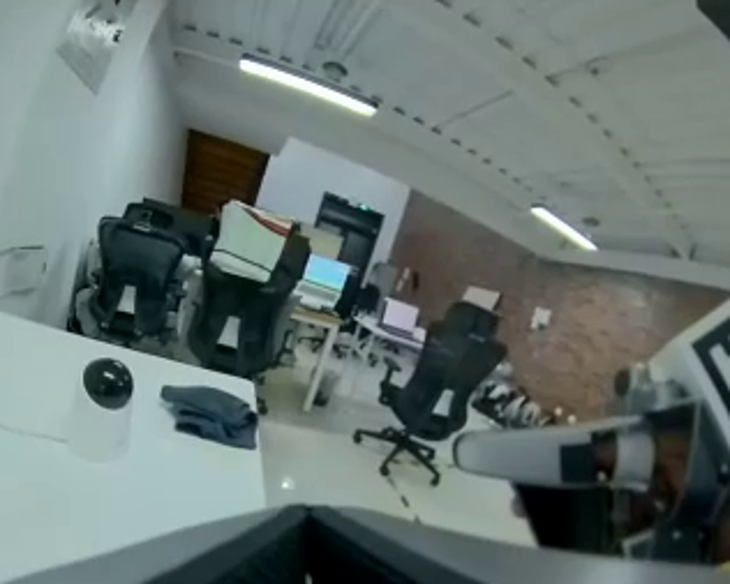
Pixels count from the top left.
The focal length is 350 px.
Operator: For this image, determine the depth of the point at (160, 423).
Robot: 0.41 metres
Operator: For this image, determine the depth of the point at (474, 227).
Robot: 6.80 metres
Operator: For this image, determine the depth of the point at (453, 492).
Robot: 2.01 metres
